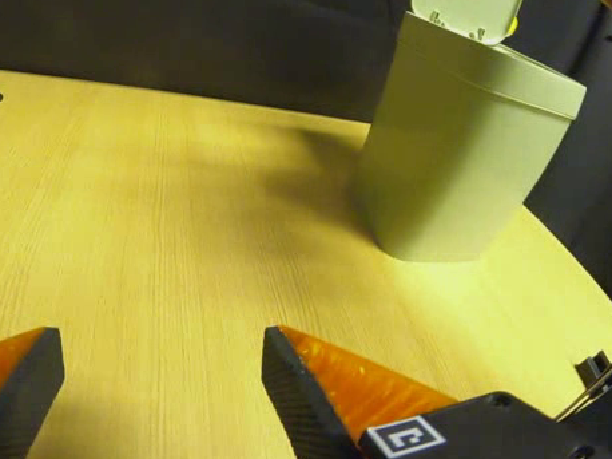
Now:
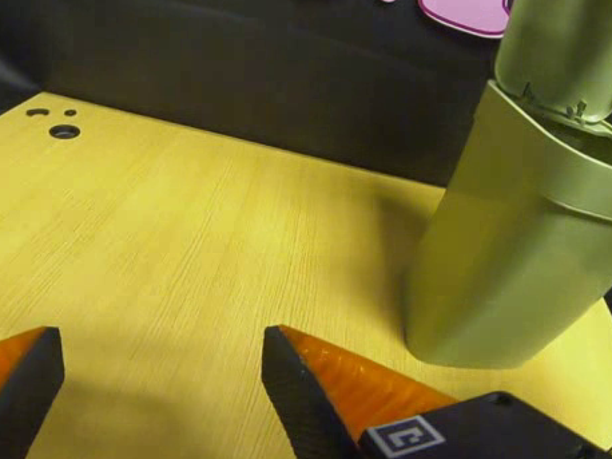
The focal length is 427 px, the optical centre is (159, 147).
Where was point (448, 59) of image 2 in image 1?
[358, 2]
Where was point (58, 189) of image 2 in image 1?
[3, 152]
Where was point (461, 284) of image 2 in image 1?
[428, 176]
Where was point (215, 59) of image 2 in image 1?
[141, 12]
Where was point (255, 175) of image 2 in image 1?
[186, 123]
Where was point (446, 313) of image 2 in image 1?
[419, 206]
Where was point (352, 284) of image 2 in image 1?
[308, 209]
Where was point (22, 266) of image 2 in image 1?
[0, 232]
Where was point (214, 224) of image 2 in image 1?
[170, 167]
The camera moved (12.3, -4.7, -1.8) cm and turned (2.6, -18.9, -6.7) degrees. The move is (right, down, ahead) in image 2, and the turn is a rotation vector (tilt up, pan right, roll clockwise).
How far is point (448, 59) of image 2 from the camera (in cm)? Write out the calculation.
Same point in image 1: (358, 2)
Lens distortion: too large to triangulate
Depth ≈ 48.6 cm
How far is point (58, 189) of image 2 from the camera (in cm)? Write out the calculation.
Same point in image 1: (3, 152)
Lens distortion: too large to triangulate
Depth ≈ 59.7 cm
